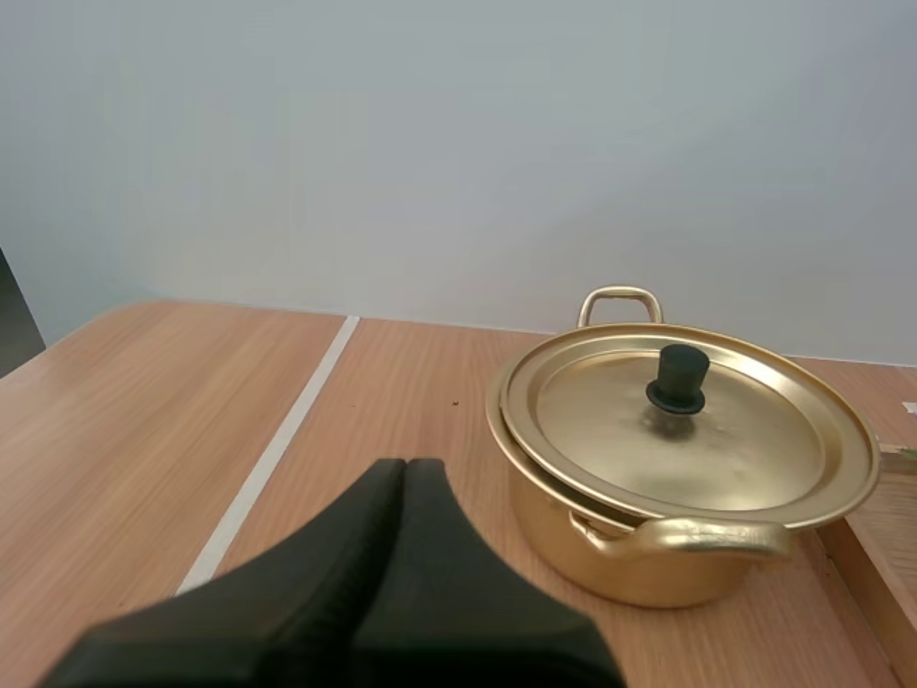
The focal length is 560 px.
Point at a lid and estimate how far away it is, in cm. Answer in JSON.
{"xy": [714, 429], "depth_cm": 26.0}
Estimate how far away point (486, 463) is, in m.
0.345
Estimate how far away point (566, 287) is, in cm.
47.2
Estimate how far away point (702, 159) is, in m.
0.404
